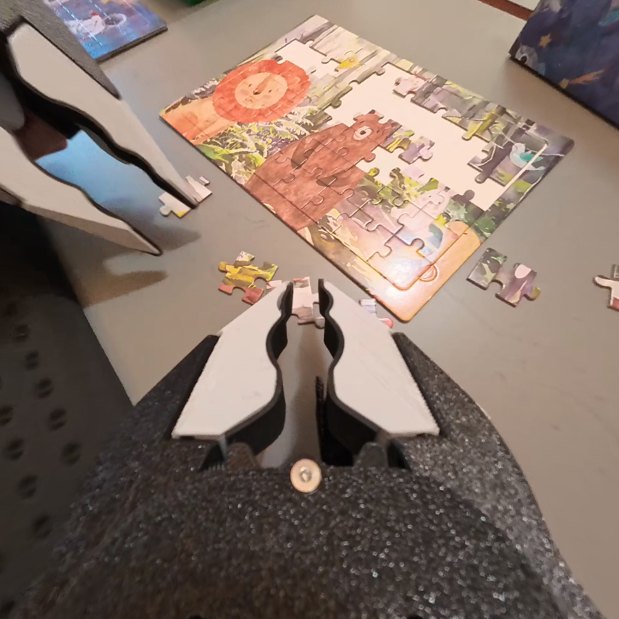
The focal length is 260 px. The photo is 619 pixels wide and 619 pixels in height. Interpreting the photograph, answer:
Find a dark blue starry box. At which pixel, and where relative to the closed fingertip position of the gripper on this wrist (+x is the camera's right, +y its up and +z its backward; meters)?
(569, 50), offset (0.220, 0.203, -0.066)

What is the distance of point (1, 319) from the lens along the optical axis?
16.6 centimetres

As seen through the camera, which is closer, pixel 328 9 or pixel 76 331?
pixel 76 331

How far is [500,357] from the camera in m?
0.159

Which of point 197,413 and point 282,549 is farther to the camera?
point 197,413

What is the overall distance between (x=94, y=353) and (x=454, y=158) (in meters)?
0.304

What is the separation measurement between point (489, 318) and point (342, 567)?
0.173m

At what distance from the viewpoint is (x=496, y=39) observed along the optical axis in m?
0.263

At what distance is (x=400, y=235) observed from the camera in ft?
0.632

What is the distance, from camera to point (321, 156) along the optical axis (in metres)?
0.224

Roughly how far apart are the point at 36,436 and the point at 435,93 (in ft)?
1.282

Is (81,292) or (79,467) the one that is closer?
(79,467)

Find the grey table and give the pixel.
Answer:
(469, 385)

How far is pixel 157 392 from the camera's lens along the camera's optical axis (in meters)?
0.073

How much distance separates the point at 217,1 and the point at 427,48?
0.265 metres

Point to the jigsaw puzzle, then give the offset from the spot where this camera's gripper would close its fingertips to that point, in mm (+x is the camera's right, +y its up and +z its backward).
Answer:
(351, 161), offset (37, 111, -68)

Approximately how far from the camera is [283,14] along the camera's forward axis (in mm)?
301

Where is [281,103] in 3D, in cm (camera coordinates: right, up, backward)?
(-2.6, 19.8, -24.9)

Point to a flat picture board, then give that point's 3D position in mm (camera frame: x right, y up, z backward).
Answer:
(110, 23), at (-235, 338, -307)

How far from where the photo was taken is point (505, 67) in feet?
0.815

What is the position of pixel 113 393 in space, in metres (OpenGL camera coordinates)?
(-0.118, -0.051, -0.157)
